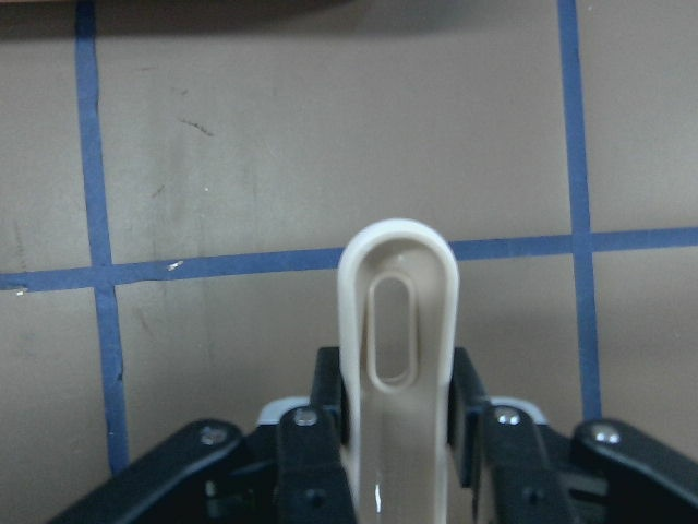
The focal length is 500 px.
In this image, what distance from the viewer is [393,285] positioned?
0.241 metres

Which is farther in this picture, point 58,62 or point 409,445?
point 58,62

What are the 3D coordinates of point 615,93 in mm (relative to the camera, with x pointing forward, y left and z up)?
(253, -132, 84)

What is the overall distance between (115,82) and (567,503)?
10.14 inches

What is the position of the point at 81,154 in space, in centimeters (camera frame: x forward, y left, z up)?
(24.6, 13.3, 5.2)

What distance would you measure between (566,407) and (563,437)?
156 mm

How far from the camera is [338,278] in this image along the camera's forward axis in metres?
0.138

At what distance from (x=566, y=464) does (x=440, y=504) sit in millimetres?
64

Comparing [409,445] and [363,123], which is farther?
[363,123]

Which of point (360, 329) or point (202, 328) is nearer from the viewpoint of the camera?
point (360, 329)

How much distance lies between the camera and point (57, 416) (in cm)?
24.4

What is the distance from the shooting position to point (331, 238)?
24.8cm

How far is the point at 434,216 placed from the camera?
0.249 m

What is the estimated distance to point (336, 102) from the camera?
249 millimetres

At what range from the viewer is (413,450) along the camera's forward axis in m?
0.161

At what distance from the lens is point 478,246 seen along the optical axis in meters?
0.250

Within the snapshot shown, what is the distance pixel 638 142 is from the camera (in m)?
0.253

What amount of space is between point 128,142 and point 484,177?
0.176 metres

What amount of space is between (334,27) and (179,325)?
0.542ft

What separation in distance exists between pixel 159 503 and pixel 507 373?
0.197 m

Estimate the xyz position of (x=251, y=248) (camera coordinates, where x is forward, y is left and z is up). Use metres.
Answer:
(0.247, 0.050, 0.006)
